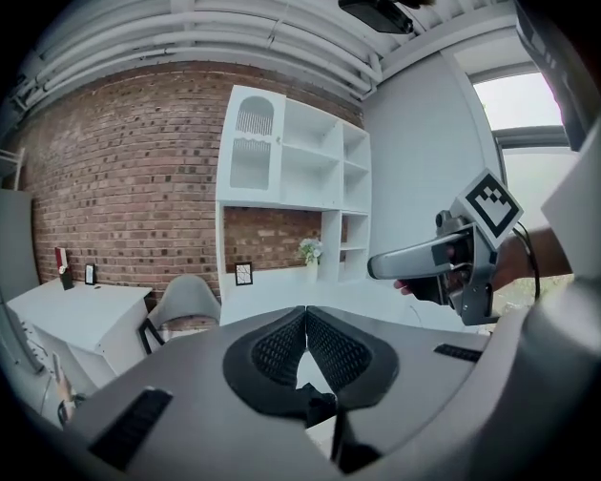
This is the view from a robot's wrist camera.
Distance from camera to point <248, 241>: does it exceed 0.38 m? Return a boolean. true
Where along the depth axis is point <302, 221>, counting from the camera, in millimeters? ~1099 mm
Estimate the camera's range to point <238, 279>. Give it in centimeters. ~85.3 cm
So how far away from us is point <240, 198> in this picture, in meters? ~0.603 m
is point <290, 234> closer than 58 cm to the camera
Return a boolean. false
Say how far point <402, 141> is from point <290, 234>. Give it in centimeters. ~127.8 cm
